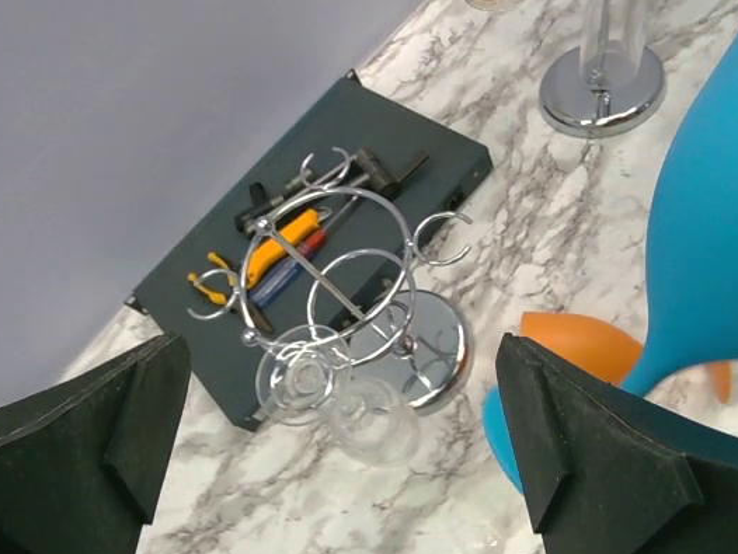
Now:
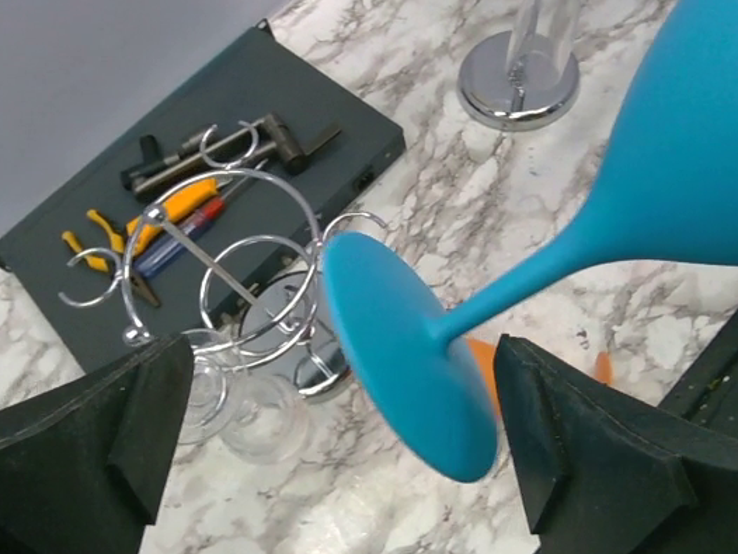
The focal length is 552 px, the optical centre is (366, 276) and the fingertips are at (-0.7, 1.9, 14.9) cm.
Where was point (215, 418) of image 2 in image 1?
[324, 406]
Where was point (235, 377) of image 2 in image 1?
[342, 372]
